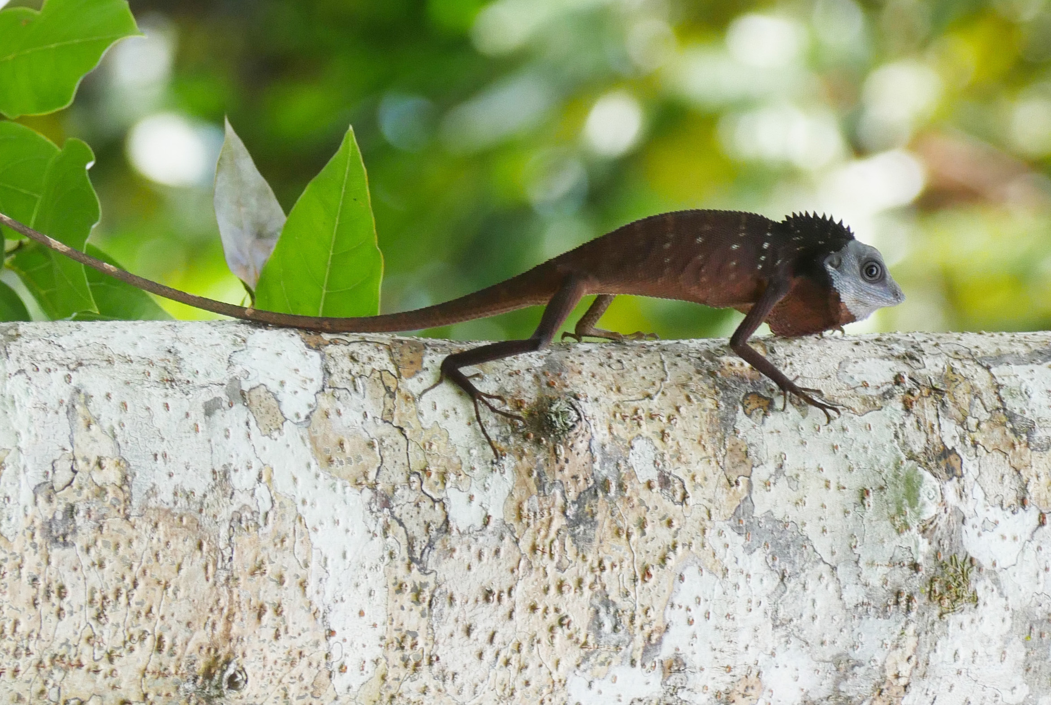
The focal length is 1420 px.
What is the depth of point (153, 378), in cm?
29.4
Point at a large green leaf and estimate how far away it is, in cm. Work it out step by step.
Pixel: (327, 246)
Edge pixels: (308, 313), (352, 128)
Span in pixels = sqrt((352 - 308)^2 + (313 - 128)^2) = 190 px
Physical span ≈ 4.9 cm
Depth = focal length * physical span / span in pixels = 1420 * 4.9 / 190 = 36.6 cm
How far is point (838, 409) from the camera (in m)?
0.332
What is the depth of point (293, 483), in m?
0.295
